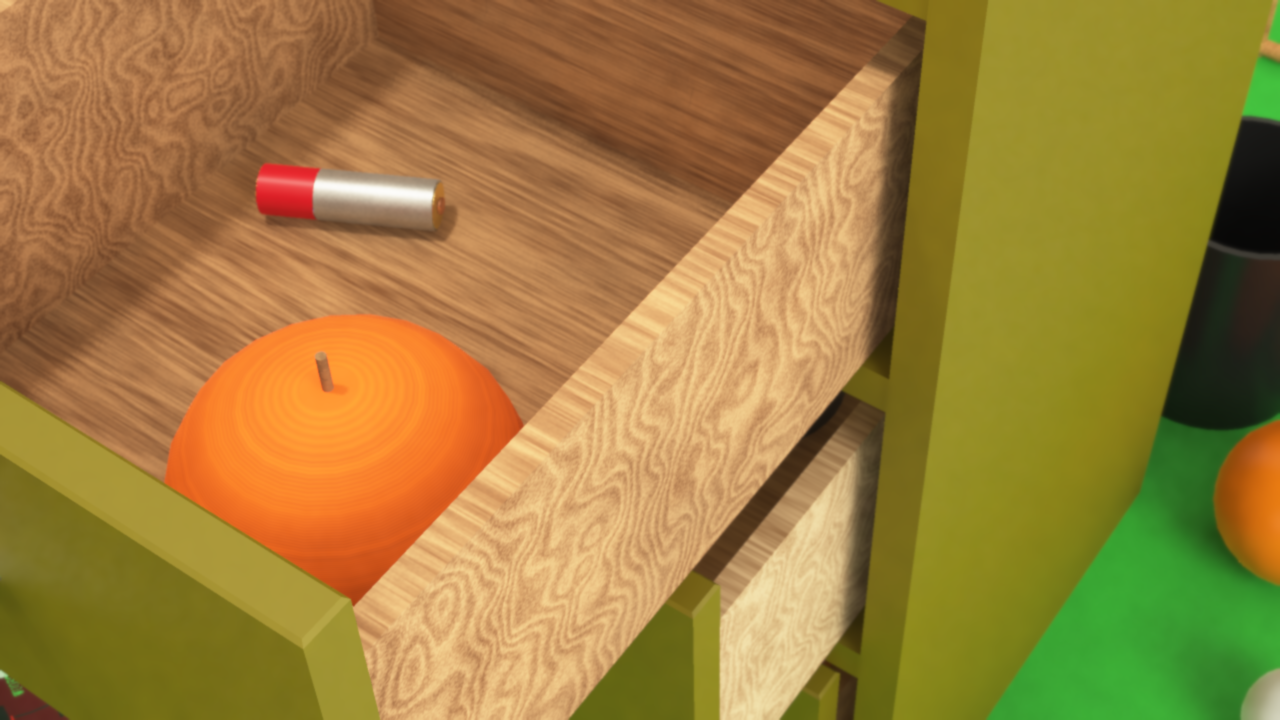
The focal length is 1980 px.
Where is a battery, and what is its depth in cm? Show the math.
Position in the image: (350, 197)
Edge pixels: (256, 187), (444, 206)
Size in the image = √((444 - 256)² + (206 - 187)²) = 189 px
Real size ≈ 5.2 cm
Depth = focal length × real size / size in the image = 1980 × 5.2 / 189 = 54.5 cm
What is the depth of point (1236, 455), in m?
0.781
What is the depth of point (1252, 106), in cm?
98.3
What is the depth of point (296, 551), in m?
0.402
